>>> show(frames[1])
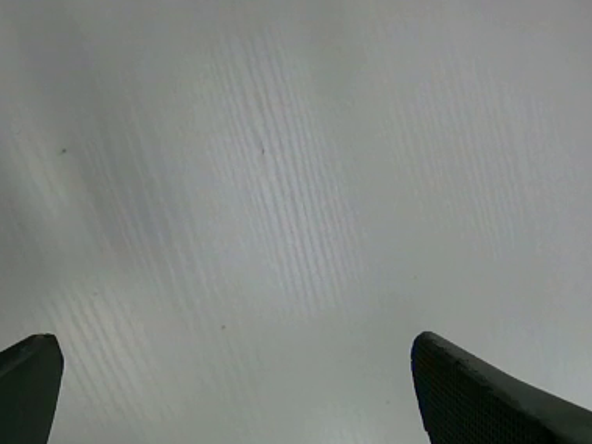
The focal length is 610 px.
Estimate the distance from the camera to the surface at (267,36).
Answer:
Around 269 millimetres
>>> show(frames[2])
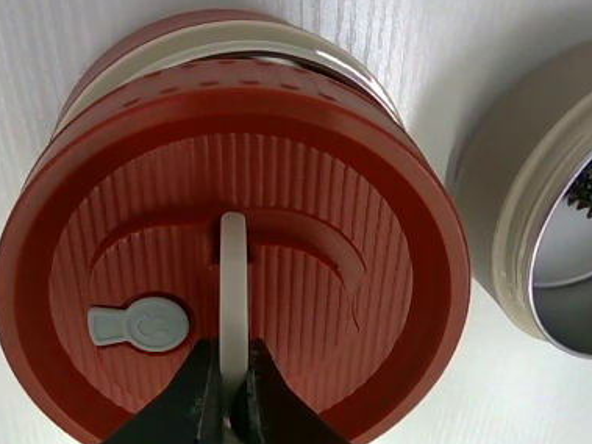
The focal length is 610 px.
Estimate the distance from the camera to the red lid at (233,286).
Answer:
Around 122 millimetres
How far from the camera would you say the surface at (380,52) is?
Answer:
Around 218 millimetres
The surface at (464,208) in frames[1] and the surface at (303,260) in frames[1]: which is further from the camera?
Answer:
The surface at (464,208) in frames[1]
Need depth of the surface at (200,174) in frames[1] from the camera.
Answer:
Around 262 millimetres
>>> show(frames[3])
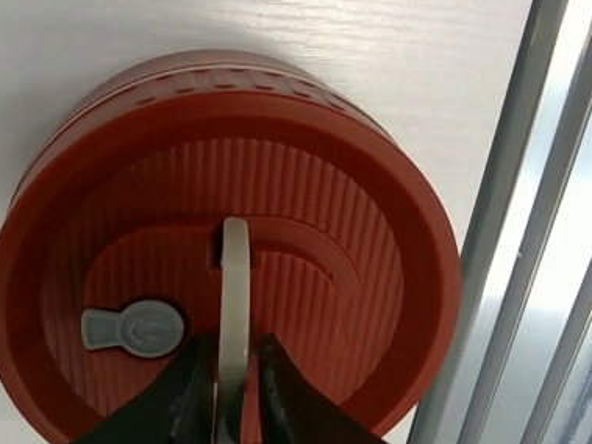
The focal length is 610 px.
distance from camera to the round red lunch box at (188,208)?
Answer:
Around 136 millimetres
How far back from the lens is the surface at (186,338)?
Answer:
Around 144 millimetres
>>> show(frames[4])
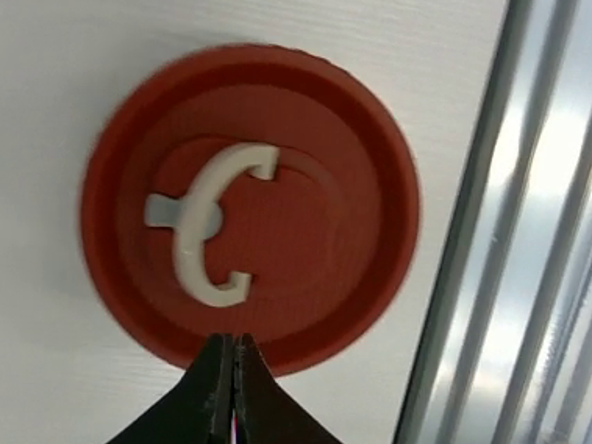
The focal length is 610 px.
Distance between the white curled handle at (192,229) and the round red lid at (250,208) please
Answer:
Around 26 millimetres
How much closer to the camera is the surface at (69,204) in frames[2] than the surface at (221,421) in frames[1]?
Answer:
155 millimetres
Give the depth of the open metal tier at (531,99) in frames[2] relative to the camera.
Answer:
Around 225 millimetres
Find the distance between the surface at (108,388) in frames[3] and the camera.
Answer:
Around 148 millimetres
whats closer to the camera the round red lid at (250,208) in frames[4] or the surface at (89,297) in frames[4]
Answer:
The round red lid at (250,208) in frames[4]
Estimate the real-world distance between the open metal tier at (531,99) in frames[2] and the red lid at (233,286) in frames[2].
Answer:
Around 149 millimetres
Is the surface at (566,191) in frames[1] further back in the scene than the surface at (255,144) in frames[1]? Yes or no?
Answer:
Yes
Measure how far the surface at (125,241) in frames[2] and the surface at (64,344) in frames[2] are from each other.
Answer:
Around 35 millimetres
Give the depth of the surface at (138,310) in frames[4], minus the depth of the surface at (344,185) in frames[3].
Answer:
66 millimetres
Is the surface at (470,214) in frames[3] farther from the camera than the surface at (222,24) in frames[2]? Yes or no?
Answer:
Yes
